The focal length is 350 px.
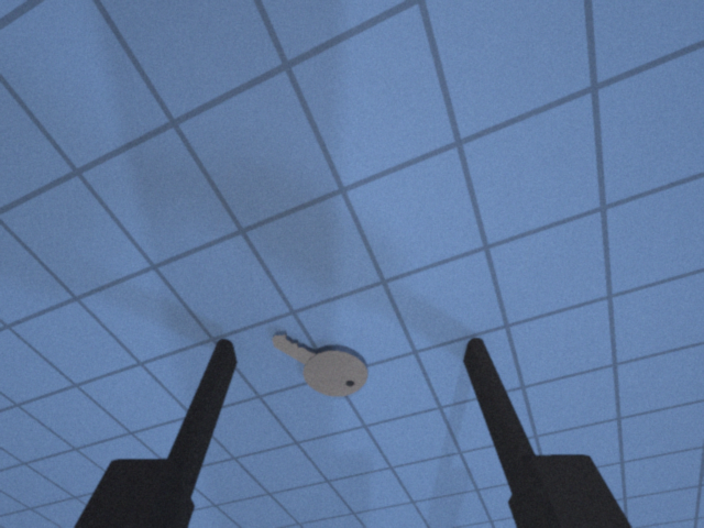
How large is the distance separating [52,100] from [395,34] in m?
0.101

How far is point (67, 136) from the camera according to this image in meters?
0.109

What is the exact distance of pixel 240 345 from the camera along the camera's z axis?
0.151 meters

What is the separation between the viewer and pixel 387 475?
0.648 ft

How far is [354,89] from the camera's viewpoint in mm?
100

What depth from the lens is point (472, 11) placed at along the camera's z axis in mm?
90

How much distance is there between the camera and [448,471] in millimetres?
194

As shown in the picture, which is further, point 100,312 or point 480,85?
point 100,312

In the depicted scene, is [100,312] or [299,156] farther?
[100,312]

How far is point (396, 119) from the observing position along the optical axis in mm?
104

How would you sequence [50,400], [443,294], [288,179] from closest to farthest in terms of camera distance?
[288,179] → [443,294] → [50,400]

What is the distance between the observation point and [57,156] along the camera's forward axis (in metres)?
0.112

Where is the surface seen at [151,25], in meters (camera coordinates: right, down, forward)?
(-0.054, -0.064, 0.094)

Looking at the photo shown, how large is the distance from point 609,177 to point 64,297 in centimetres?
20.2

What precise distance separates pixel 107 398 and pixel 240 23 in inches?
6.87

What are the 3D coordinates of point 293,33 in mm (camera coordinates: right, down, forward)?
(-16, -62, 94)

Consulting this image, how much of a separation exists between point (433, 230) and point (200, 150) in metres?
0.080
